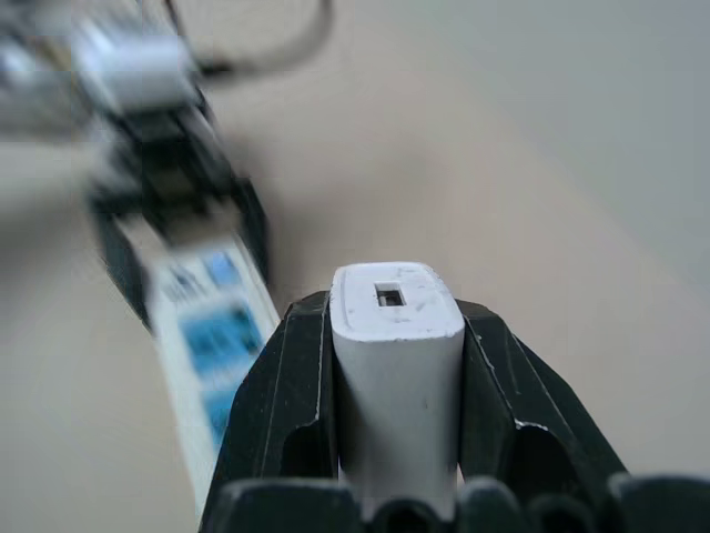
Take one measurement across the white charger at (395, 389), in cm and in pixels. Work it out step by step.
True span ≈ 2.0 cm
Endpoints: (341, 389), (459, 389)
Span in the image = 459 - 341 = 118 px
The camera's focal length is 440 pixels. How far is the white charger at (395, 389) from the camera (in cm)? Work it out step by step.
Depth = focal length × true span / span in the image = 440 × 2.0 / 118 = 7.5 cm
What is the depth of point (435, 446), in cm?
7.5
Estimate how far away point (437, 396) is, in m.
0.072
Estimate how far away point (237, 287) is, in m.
0.239
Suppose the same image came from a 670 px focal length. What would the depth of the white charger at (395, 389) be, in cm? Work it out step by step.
Depth = focal length × true span / span in the image = 670 × 2.0 / 118 = 11.4 cm
